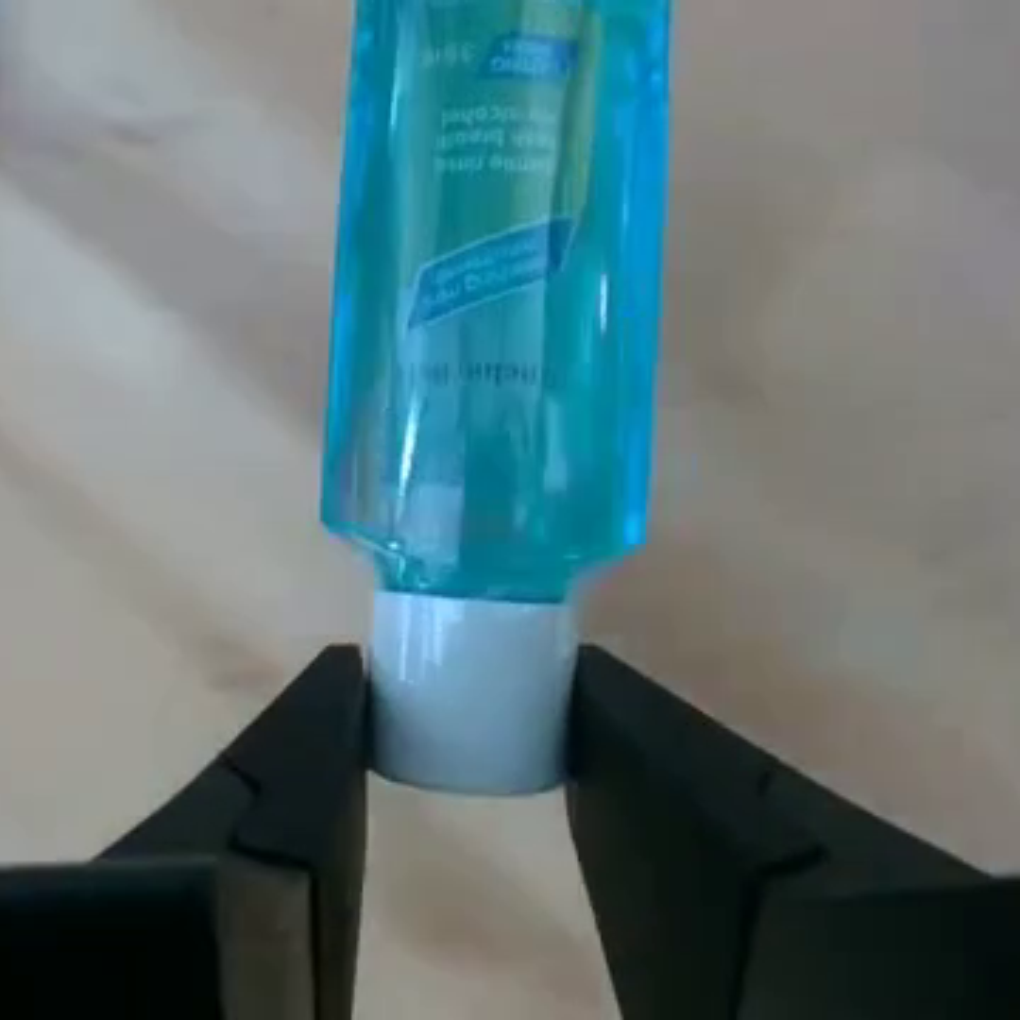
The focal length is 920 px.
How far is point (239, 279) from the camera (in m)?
0.17
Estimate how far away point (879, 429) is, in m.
0.14
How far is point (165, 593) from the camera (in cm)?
17.8
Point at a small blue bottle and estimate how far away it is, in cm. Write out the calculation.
Location: (508, 89)
Edge pixels: (331, 383), (653, 401)
Span in the image = sqrt((653 - 331)**2 + (401 - 383)**2) = 323 px
Actual span ~ 3.3 cm
Depth = focal length * actual span / span in the image = 920 * 3.3 / 323 = 9.4 cm
